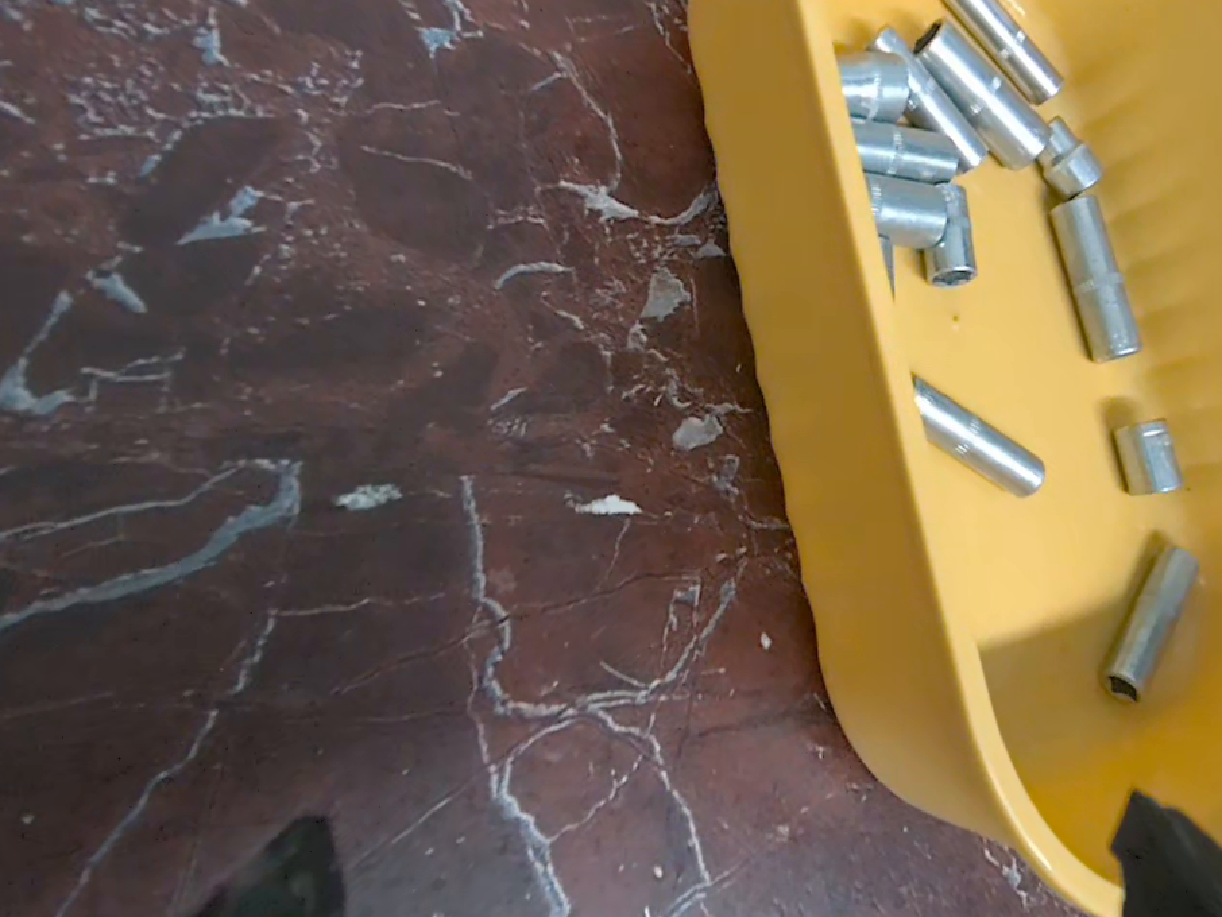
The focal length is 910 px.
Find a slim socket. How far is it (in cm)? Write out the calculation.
Location: (1172, 572)
Opposite edges: (1115, 697), (1182, 550)
Apparent span = sqrt((1182 - 1115)^2 + (697 - 550)^2) = 162 px
Physical span: about 4.7 cm
Depth = focal length * physical span / apparent span = 910 * 4.7 / 162 = 26.4 cm
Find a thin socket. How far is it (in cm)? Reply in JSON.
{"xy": [974, 6], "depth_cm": 28.6}
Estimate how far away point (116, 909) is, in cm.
14.3
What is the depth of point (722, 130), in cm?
22.2
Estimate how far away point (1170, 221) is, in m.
0.282
